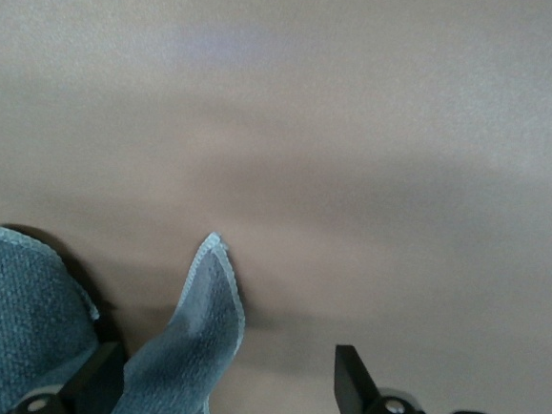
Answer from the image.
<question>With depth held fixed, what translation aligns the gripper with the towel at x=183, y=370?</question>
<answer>left 2.2 centimeters, down 0.8 centimeters</answer>
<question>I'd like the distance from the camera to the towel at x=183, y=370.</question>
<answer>16.3 centimeters</answer>
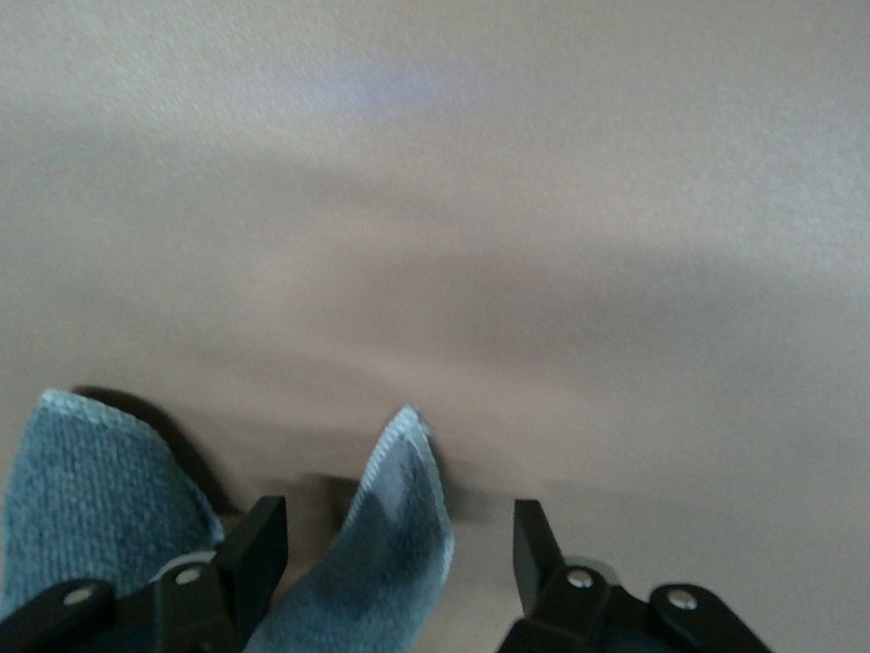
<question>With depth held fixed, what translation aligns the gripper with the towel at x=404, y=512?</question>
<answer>right 0.1 centimeters, up 0.5 centimeters</answer>
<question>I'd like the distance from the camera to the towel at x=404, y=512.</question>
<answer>15.8 centimeters</answer>
